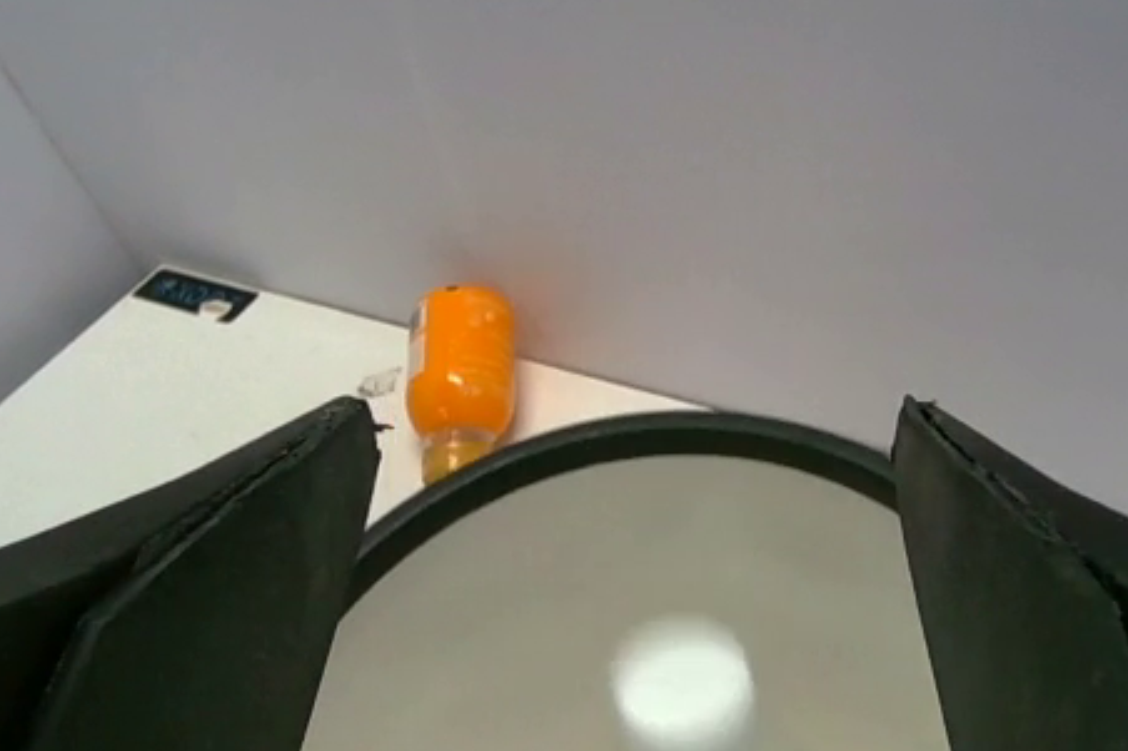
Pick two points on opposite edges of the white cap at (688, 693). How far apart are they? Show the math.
True size: about 4.0 cm
Endpoints: (612, 693), (752, 693)
Size in pixels = 752 - 612 = 140 px
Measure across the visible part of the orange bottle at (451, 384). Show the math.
True size: about 6.0 cm
Endpoints: (408, 384), (512, 384)
Size in pixels = 512 - 408 = 104 px
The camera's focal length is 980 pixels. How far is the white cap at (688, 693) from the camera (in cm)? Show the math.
Distance from the camera = focal length * true size / size in pixels = 980 * 4.0 / 140 = 28.0 cm
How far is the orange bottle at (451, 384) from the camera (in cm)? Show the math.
Distance from the camera = focal length * true size / size in pixels = 980 * 6.0 / 104 = 56.5 cm
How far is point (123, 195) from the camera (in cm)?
73.4
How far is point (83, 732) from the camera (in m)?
0.076
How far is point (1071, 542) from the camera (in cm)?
9.2
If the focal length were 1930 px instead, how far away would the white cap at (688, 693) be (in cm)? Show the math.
Distance from the camera = focal length * true size / size in pixels = 1930 * 4.0 / 140 = 55.1 cm
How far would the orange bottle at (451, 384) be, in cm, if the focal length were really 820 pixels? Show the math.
Distance from the camera = focal length * true size / size in pixels = 820 * 6.0 / 104 = 47.3 cm
